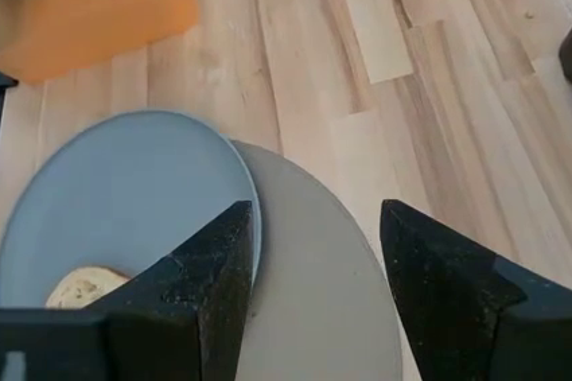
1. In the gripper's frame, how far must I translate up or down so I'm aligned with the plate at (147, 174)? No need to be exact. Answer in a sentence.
The up/down move of the end effector in its own frame that lines it up with the plate at (147, 174) is 5 inches down.
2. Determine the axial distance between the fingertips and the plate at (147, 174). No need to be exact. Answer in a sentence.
Moving straight along its axis, the tool tip reaches the level of the plate at (147, 174) after 12 inches.
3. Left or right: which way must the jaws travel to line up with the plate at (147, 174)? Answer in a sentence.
In this image, the plate at (147, 174) sits on the gripper's left.
